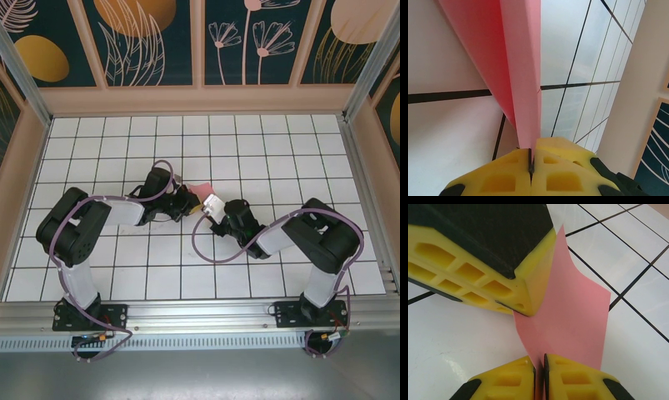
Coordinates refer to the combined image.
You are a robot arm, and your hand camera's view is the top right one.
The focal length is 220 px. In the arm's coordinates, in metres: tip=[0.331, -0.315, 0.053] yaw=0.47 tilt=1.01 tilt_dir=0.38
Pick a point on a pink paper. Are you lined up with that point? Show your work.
Pink paper: at (510, 42)
Going straight down, the gripper lands at: (464, 125)
Offset right in the picture ≈ 0.023 m
Offset up in the picture ≈ 0.041 m
Picture right, in the arm's axes = (cos(yaw), sin(yaw)) = (cos(0.47), sin(0.47)) = (0.892, 0.453)
Picture up, in the arm's axes = (-sin(yaw), cos(yaw)) = (-0.453, 0.892)
Move = offset right × picture right + offset up × picture up = 0.023 × (0.892, 0.453) + 0.041 × (-0.453, 0.892) = (0.002, 0.047) m
Target = tip + move = (0.331, -0.315) + (0.002, 0.047) = (0.333, -0.268) m
Length of the move = √(0.002² + 0.047²) = 0.047 m
Lined up (within 0.02 m)? 0.047 ≥ 0.02, so no
